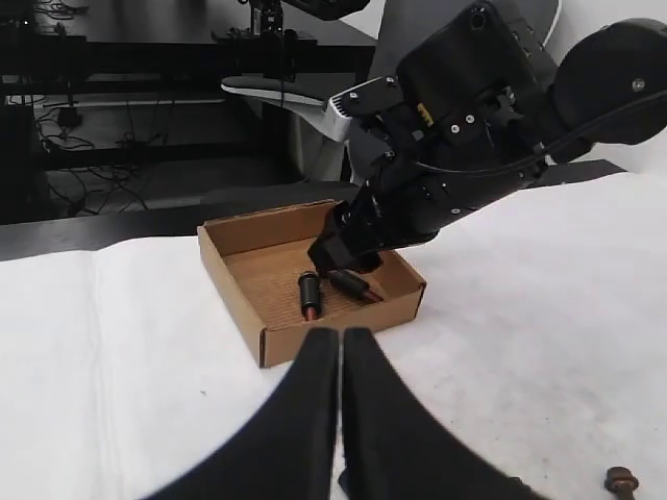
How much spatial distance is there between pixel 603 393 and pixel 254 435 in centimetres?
41.6

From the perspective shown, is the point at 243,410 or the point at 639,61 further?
the point at 243,410

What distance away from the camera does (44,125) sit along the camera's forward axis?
2343mm

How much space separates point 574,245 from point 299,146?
1.59 metres

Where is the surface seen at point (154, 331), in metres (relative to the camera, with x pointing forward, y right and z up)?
(0.411, -0.143, -0.083)

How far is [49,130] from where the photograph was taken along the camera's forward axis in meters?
2.30

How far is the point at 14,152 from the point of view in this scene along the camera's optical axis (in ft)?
4.91

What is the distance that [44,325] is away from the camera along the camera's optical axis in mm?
403

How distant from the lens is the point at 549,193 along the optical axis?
0.72 metres

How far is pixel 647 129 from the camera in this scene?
0.897 ft

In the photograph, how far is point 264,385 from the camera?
37.7cm

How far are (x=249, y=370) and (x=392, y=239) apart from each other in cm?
14.6

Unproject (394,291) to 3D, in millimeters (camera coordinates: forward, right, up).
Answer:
(472, 55, -58)

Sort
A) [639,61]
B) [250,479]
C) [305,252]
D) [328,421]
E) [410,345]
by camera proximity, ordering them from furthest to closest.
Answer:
[305,252]
[410,345]
[639,61]
[328,421]
[250,479]

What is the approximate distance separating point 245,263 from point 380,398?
0.43 m

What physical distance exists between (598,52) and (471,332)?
260 mm

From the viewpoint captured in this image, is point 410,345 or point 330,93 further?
point 330,93

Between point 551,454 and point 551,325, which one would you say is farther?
point 551,325

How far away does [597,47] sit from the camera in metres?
0.27

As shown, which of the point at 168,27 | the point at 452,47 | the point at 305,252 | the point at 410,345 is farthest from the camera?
the point at 168,27

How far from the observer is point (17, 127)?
5.409 ft

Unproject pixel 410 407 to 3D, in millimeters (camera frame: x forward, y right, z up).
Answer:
(82, 12, -29)

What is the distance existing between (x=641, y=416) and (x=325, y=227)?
0.28 m
